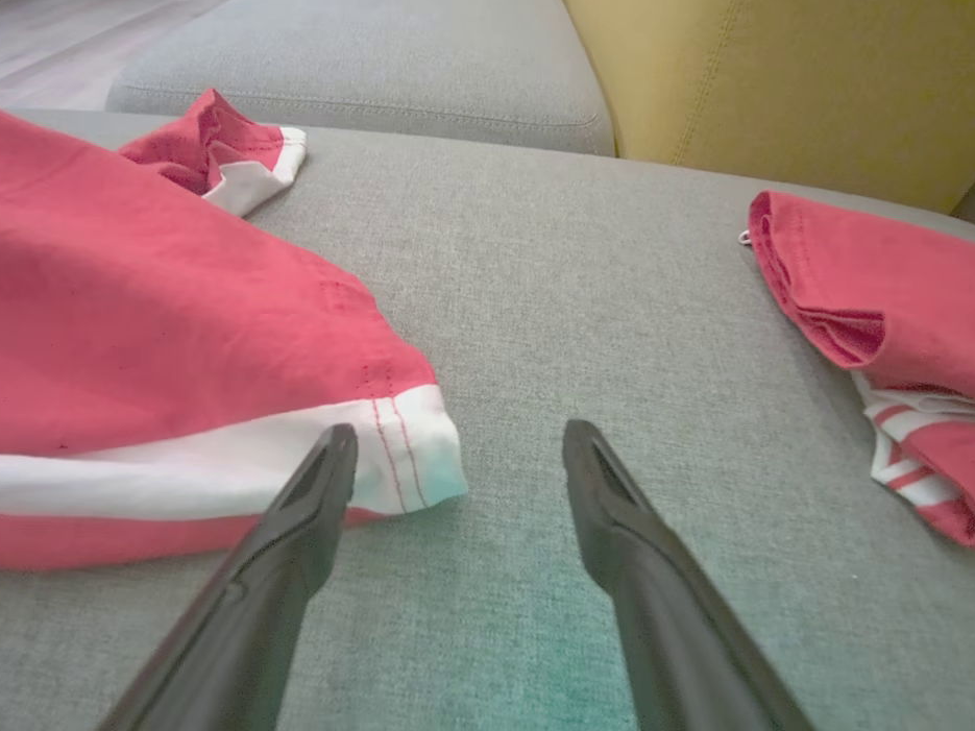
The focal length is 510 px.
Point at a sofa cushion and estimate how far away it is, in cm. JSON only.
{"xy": [412, 56], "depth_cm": 54.6}
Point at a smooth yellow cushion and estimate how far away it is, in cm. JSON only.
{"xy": [852, 86], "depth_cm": 40.6}
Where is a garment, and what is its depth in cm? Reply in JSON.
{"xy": [78, 357], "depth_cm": 14.1}
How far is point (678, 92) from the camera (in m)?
0.467
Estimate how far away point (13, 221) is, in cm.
13.9
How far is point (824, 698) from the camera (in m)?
0.127
